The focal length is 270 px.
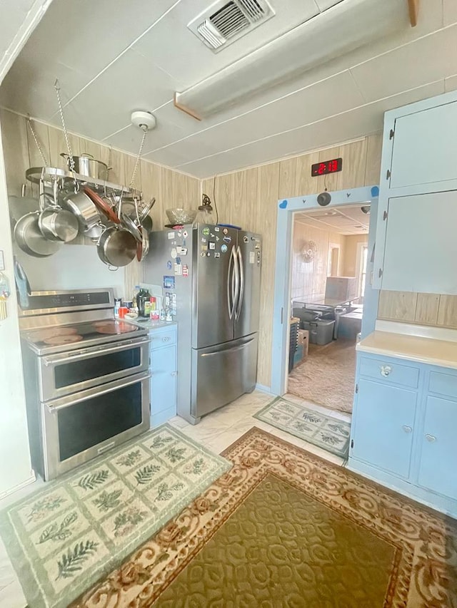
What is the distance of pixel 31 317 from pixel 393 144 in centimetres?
298

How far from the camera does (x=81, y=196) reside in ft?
6.63

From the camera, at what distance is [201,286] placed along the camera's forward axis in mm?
2402

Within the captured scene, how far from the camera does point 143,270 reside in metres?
2.89

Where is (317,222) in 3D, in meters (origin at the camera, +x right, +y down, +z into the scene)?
(1.79, -1.66, 5.44)

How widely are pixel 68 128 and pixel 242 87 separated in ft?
5.17

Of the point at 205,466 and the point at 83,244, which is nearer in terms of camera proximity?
the point at 205,466

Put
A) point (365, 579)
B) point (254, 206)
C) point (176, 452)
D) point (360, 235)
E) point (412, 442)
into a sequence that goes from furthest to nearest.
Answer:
point (360, 235) → point (254, 206) → point (176, 452) → point (412, 442) → point (365, 579)

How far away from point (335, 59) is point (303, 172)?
128cm

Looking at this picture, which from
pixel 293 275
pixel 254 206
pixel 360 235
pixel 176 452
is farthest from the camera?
pixel 360 235

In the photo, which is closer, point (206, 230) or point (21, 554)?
point (21, 554)

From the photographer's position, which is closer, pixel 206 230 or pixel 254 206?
pixel 206 230

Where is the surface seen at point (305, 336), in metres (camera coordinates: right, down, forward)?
(1.26, 0.54, 4.42)

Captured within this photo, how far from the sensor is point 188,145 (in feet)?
8.25

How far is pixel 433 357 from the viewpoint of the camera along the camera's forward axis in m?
1.64

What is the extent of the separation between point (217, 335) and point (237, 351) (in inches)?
14.5

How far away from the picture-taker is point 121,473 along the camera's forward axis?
1.91 m

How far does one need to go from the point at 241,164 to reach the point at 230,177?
286mm

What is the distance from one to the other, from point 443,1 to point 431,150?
0.83 metres

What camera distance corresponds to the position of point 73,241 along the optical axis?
2.37 metres

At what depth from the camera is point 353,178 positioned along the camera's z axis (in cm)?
242

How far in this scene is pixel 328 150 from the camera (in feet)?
8.34

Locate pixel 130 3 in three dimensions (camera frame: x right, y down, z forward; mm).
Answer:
(-420, -1285, 1151)
